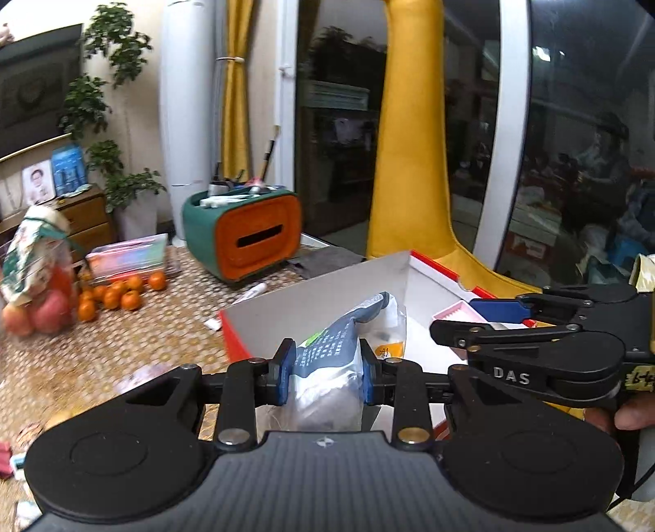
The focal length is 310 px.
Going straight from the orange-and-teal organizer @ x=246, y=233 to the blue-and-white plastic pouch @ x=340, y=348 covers 40.2 cm.
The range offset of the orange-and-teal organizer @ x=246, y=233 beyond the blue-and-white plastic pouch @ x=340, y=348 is 36.8 cm.
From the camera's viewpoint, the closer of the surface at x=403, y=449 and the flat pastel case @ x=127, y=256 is the surface at x=403, y=449.
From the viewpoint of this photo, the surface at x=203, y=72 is 123.0 cm away.
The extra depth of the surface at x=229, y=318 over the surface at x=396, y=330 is 13.4 cm.
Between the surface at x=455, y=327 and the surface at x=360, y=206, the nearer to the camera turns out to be the surface at x=455, y=327.
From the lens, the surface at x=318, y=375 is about 11.0 cm away.
